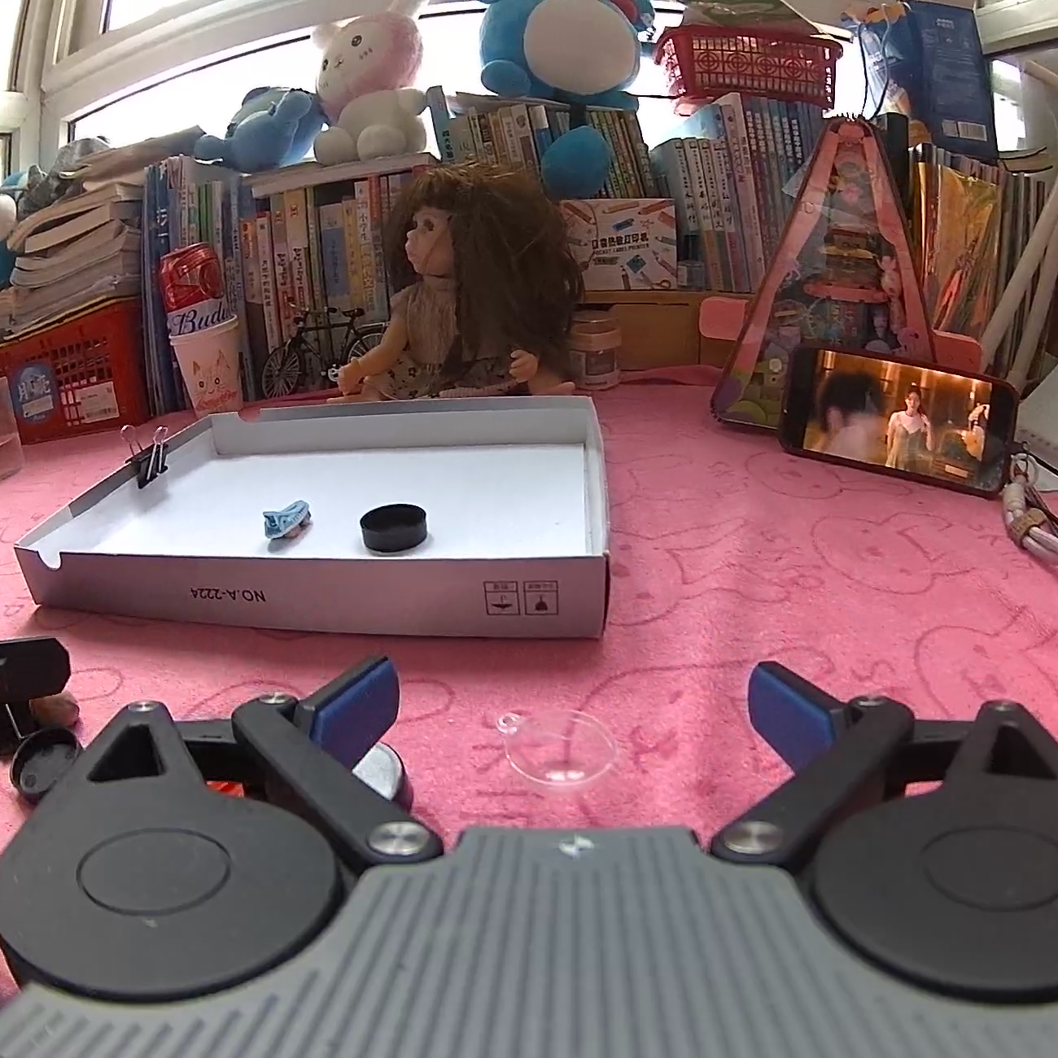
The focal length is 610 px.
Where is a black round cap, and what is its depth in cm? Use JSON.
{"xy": [398, 526], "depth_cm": 28.6}
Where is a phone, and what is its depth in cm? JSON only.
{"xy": [913, 420], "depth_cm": 35.9}
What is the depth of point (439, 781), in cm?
16.2
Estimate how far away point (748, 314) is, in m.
0.414
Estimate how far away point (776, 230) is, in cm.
59.2
